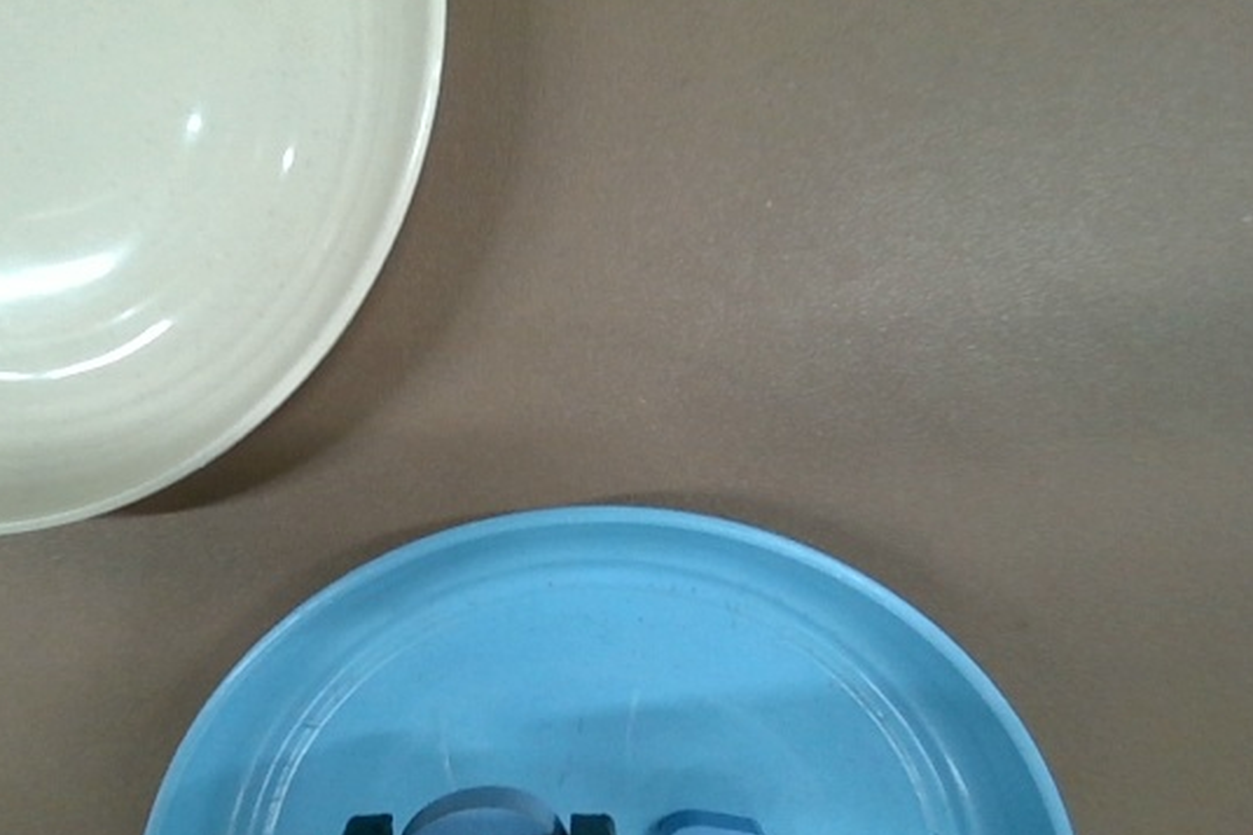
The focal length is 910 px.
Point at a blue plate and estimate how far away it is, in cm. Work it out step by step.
Pixel: (639, 665)
Edges: (205, 710), (1069, 828)
Apparent size = sqrt((1069 - 205)^2 + (828 - 710)^2) = 872 px
Actual size ≈ 17.3 cm
Depth = focal length * actual size / apparent size = 910 * 17.3 / 872 = 18.1 cm
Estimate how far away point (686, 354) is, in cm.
19.2
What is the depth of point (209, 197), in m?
0.182
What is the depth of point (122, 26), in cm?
17.7
